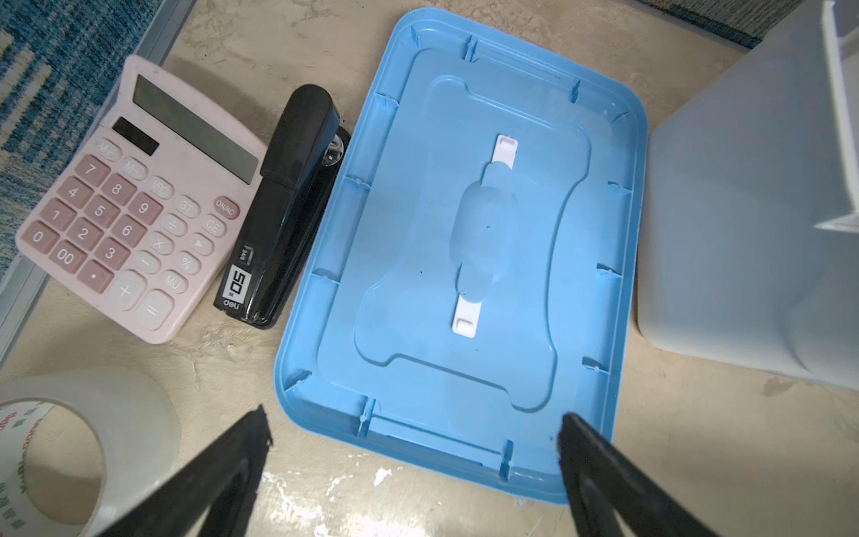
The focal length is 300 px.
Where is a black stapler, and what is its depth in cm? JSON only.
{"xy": [299, 168], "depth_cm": 18.5}
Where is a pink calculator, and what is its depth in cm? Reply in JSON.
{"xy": [132, 226], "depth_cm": 19.9}
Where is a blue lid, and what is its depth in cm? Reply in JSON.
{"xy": [440, 226], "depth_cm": 24.3}
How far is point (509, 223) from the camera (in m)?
0.25
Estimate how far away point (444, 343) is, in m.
0.23
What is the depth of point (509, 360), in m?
0.23
